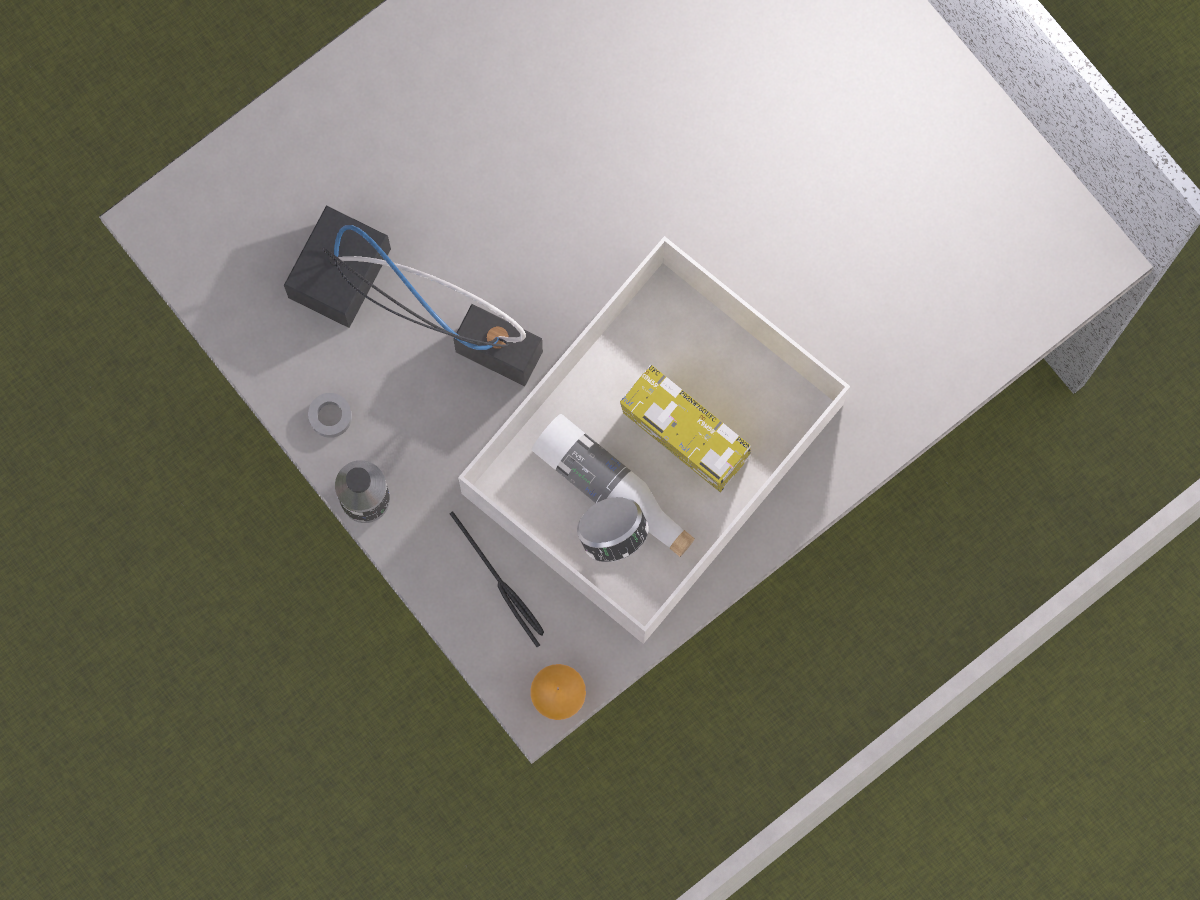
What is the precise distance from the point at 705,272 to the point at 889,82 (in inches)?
15.46

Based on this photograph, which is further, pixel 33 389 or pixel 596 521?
pixel 33 389

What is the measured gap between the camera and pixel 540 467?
4372 millimetres

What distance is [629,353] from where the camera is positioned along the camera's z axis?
4.40 metres

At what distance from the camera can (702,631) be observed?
201.87 inches

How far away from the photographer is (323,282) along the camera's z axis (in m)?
4.34

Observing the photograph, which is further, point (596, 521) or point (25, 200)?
point (25, 200)

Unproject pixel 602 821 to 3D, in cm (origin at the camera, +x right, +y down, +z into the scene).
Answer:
(0.4, 54.9, 507.5)

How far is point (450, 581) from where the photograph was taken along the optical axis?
434.8 centimetres

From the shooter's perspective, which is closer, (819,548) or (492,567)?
(492,567)

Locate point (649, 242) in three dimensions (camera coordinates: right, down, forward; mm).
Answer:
(64, -267, 4429)

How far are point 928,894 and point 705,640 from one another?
1.633 ft

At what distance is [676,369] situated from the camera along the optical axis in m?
4.40

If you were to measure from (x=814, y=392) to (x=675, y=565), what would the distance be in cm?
28.6

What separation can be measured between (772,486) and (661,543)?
159mm

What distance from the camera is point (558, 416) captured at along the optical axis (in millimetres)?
4333

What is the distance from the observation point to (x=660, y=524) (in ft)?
14.15
